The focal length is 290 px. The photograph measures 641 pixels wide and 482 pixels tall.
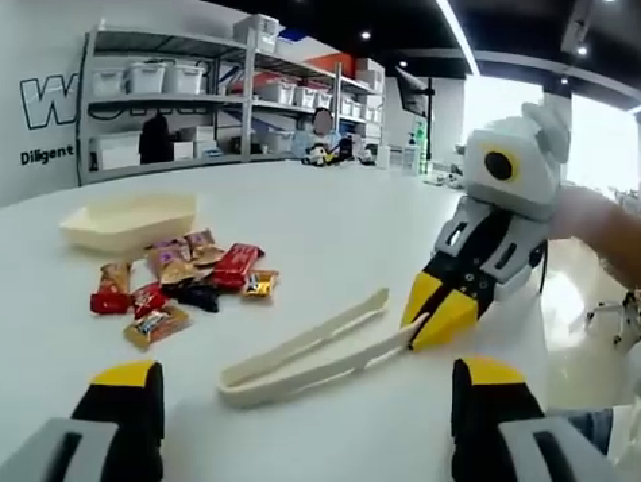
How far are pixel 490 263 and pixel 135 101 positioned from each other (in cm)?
243.7

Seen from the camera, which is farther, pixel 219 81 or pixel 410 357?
pixel 219 81

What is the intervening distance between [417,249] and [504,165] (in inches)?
7.83

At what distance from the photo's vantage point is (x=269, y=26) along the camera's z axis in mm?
2258

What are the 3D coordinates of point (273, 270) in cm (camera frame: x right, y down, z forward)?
(-4.5, 2.8, 27.1)

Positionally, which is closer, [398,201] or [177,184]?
[398,201]

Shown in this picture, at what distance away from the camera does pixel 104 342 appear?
0.14 m

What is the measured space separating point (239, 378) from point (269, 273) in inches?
4.54

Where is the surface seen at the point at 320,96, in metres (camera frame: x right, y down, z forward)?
(0.015, -1.762, 3.180)

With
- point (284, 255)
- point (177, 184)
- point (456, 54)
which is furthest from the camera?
point (456, 54)

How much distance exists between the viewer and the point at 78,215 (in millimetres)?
301

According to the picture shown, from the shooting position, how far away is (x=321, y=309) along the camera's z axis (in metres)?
0.21

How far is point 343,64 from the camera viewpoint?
4165 mm

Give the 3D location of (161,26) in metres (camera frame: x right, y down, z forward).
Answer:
(-1.519, -2.101, 1.861)

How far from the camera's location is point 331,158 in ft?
4.07

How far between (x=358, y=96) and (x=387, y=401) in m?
5.01

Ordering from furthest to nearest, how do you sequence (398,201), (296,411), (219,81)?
(219,81)
(398,201)
(296,411)

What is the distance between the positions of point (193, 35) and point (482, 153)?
2.55m

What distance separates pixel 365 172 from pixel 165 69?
1.79 meters

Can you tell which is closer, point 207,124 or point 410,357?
point 410,357

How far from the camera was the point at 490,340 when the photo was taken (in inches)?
6.93

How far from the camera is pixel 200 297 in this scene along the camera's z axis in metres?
0.20

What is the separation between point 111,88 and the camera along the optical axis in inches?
55.69
